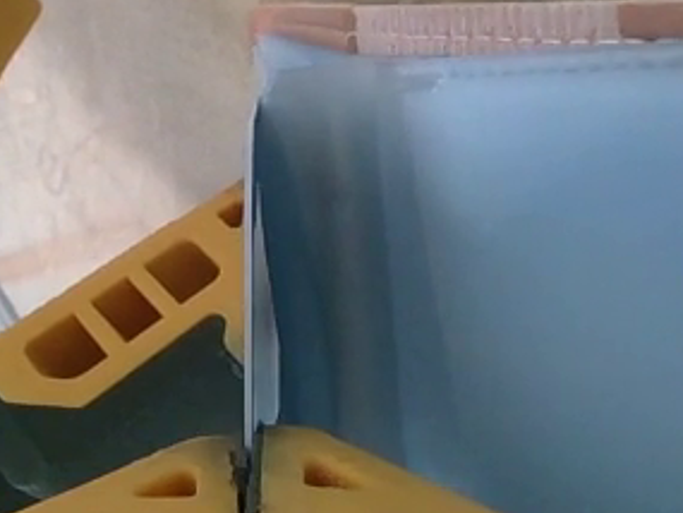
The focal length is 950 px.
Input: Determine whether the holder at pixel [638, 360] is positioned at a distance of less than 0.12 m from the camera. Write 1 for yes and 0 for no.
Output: 1
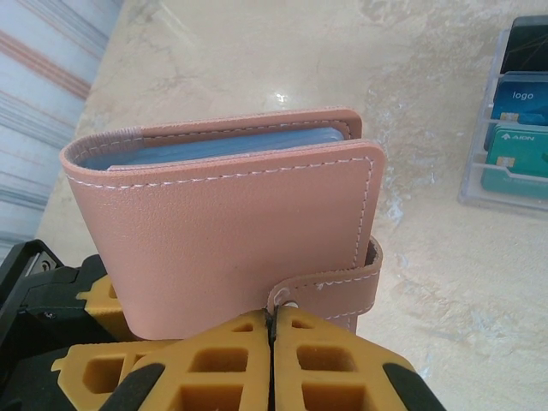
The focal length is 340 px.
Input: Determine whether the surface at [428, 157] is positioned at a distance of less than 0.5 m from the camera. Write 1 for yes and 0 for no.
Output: 1
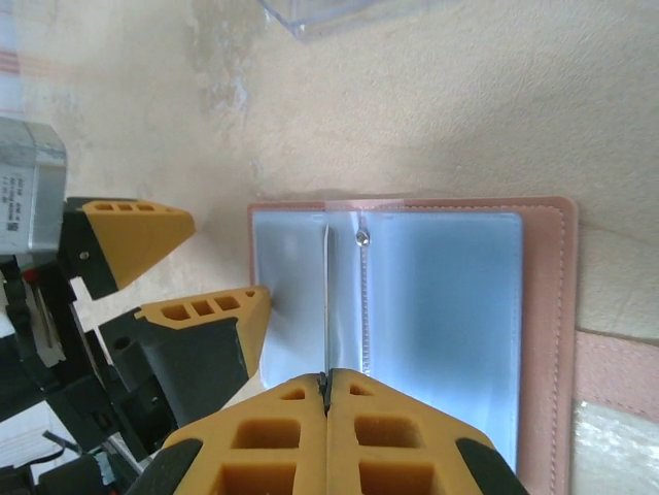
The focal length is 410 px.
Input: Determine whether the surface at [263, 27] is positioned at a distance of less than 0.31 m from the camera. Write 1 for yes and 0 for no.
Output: 1
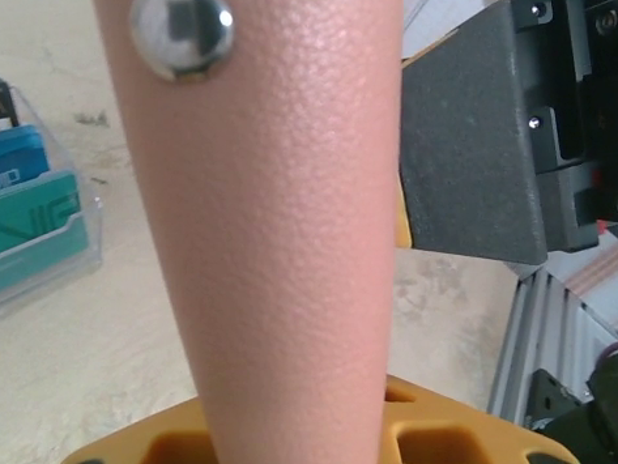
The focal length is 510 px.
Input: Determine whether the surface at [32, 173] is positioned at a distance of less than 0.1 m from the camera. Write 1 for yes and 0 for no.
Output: 0
